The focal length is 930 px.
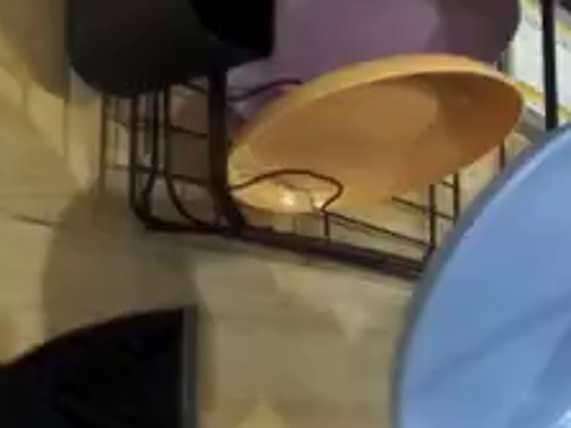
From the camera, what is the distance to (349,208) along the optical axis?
0.684 meters

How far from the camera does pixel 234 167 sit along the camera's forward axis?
20.96 inches

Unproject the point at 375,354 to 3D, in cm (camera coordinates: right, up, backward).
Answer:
(6.5, -10.5, -69.3)

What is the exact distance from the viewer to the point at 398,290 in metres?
0.730

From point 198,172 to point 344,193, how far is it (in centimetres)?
10.7

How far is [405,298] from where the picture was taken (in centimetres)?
73.4

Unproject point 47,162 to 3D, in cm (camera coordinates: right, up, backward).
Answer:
(-12.2, 2.6, -46.9)

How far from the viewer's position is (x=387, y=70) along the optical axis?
1.526 feet

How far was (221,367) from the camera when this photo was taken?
0.556m

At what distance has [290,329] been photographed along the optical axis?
0.614 meters

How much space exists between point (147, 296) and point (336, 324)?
0.606 ft

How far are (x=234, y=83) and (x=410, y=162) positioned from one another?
13.7 centimetres

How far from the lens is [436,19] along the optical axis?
56.4 cm

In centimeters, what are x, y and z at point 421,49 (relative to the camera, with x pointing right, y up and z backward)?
(8.1, 9.8, -58.1)

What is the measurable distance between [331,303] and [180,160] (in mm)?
171

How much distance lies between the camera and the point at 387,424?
0.695m
